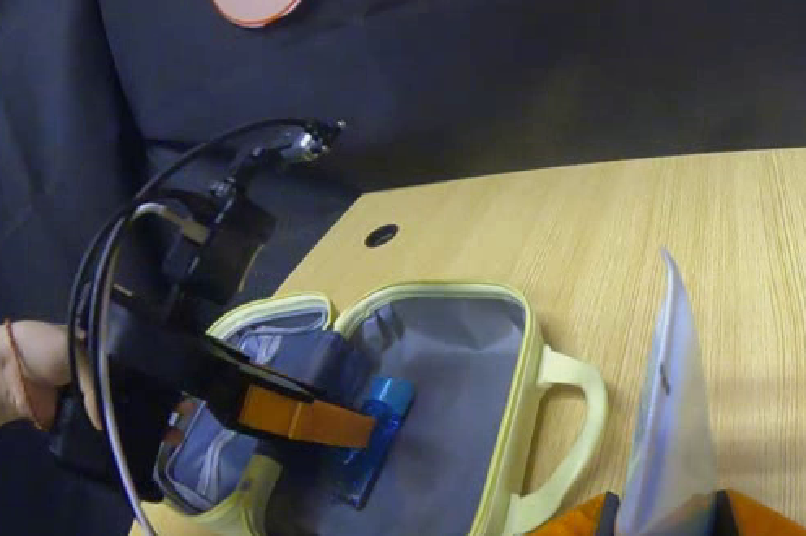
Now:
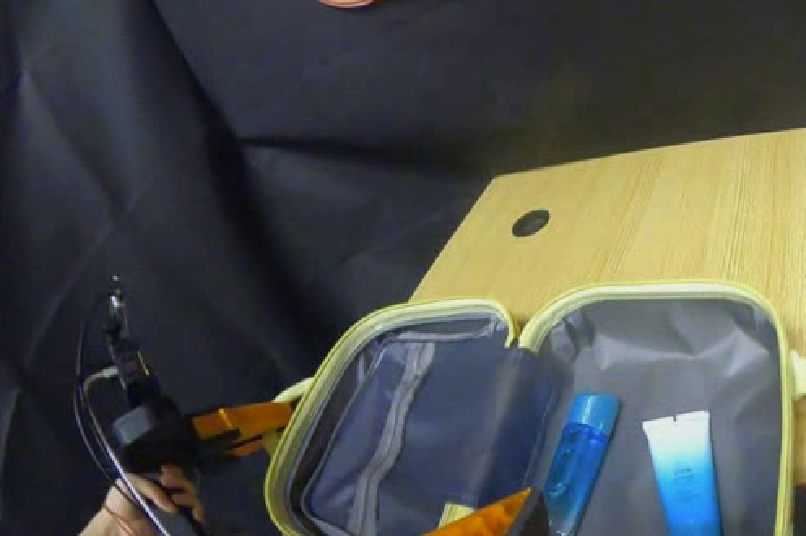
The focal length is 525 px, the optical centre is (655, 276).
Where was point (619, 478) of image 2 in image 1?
[405, 453]
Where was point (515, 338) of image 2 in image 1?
[331, 325]
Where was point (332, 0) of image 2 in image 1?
[236, 19]
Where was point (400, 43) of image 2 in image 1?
[286, 63]
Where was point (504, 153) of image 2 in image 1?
[371, 171]
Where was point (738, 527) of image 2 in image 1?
hidden
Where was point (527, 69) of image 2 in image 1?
[386, 93]
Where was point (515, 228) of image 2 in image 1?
[368, 239]
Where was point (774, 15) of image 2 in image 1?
[595, 51]
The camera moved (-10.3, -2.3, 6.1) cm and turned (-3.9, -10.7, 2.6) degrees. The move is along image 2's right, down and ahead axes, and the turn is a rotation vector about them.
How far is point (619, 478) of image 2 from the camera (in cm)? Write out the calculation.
Same point in image 1: (405, 453)
Lens distortion: too large to triangulate
Depth ≈ 36.6 cm
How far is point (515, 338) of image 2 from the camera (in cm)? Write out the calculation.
Same point in image 1: (331, 325)
Lens distortion: too large to triangulate
Depth ≈ 42.7 cm
